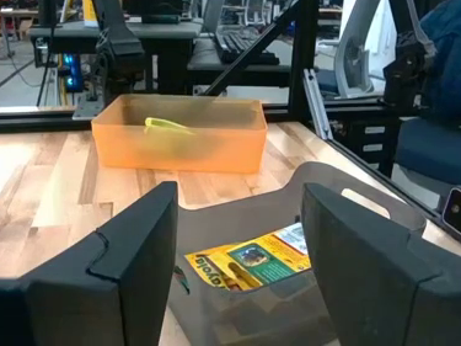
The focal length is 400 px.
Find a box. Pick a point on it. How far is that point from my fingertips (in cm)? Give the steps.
Where the fingertips would meet: at (240, 197), depth: about 11.0 cm
Box: at (164, 132), depth: about 55.9 cm
Ahead = object depth - fingertip depth = 55.9 - 11.0 = 44.9 cm
Right of the fingertips: about -6.6 cm
Down from the fingertips: about -1.2 cm
Distance = sqrt(ahead^2 + right^2 + down^2) = sqrt(44.9^2 + (-6.6)^2 + (-1.2)^2) = 45.4 cm
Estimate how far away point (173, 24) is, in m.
1.125
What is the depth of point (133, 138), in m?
0.565
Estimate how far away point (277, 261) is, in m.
0.328
